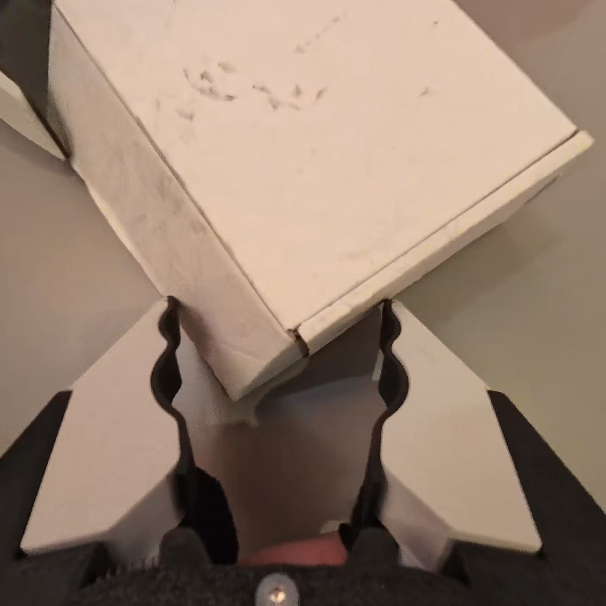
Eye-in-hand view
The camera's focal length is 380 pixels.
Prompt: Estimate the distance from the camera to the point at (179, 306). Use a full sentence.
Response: The point at (179, 306) appears at a camera distance of 15.0 centimetres.

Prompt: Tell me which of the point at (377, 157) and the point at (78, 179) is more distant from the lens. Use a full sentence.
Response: Comparing the point at (78, 179) and the point at (377, 157), the more distant object is the point at (78, 179).

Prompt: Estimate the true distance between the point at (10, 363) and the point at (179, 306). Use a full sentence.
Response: The segment joining the point at (10, 363) and the point at (179, 306) has a length of 8.4 centimetres.

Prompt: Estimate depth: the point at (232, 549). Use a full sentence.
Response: The image puts the point at (232, 549) at a depth of 13.9 centimetres.

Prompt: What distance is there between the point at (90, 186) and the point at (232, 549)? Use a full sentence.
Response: Measured in 3D, the distance from the point at (90, 186) to the point at (232, 549) is 16.9 centimetres.

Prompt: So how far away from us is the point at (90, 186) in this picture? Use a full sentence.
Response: The image puts the point at (90, 186) at a depth of 17.4 centimetres.

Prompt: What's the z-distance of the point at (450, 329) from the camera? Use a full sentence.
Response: The range from the camera to the point at (450, 329) is 16.1 centimetres.

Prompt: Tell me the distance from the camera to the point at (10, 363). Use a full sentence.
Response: Seen from the camera, the point at (10, 363) lies at a depth of 15.9 centimetres.

